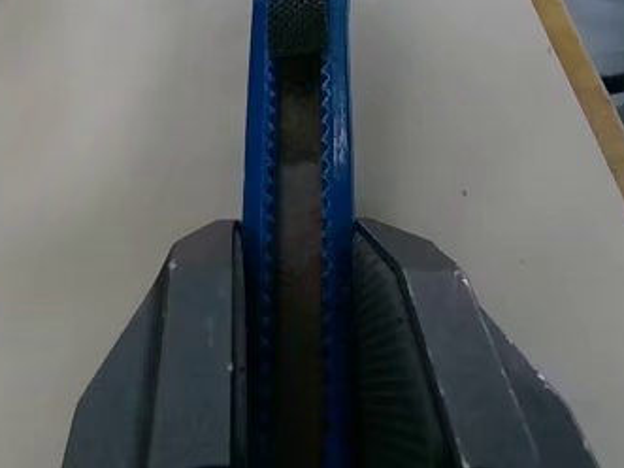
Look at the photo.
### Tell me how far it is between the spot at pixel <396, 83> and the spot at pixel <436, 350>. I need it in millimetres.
70 millimetres.

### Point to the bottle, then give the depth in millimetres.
I can't answer that: there isn't a bottle in the photo.

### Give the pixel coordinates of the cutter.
<298, 217>

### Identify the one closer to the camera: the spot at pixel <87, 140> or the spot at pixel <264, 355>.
The spot at pixel <264, 355>.

